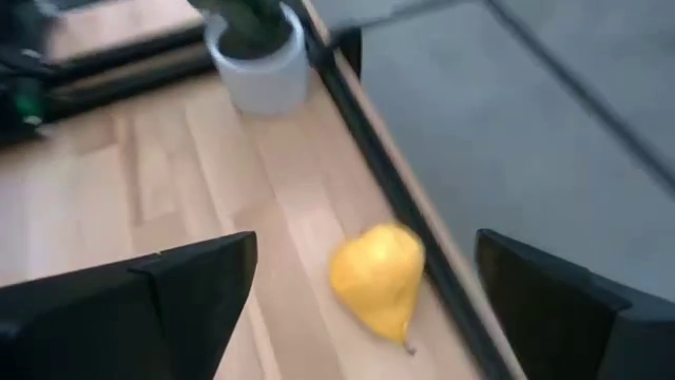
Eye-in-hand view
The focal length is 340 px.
the yellow pear depth estimate (centimetres): 27
the yellow pear width estimate (centimetres): 7
